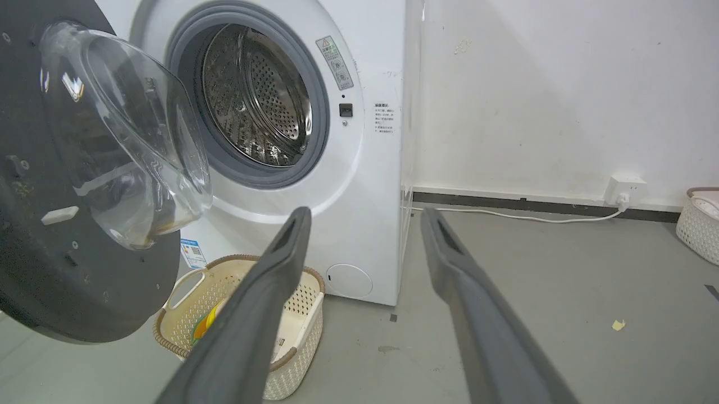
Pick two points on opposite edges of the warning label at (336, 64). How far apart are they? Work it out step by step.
Actual span ≈ 8.0 cm
Opposite edges: (323, 38), (348, 87)
Span in the image = √((348 - 323)² + (87 - 38)²) = 55 px
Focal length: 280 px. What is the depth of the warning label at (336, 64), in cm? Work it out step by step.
Distance from the camera = focal length · actual span / span in the image = 280 · 8.0 / 55 = 40.7 cm
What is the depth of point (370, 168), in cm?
48.1
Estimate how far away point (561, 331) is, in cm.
59.9
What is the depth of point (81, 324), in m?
0.233
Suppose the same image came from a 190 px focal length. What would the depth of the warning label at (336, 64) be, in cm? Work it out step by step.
Distance from the camera = focal length · actual span / span in the image = 190 · 8.0 / 55 = 27.6 cm
